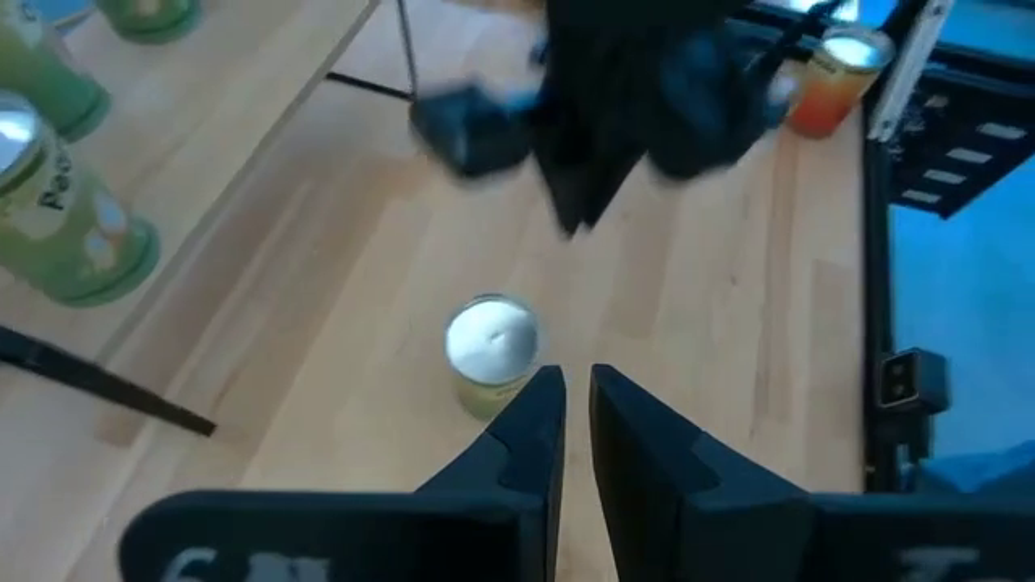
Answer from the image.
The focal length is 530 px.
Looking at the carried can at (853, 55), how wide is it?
6.4 centimeters
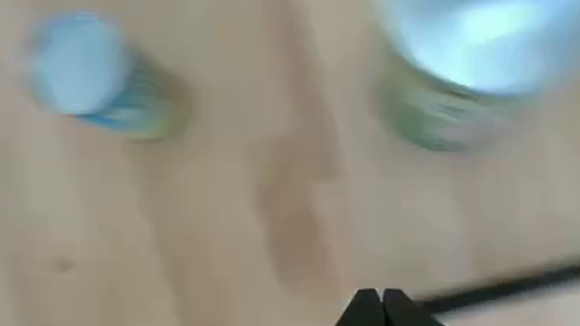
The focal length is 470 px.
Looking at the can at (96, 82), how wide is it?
6.1 centimeters
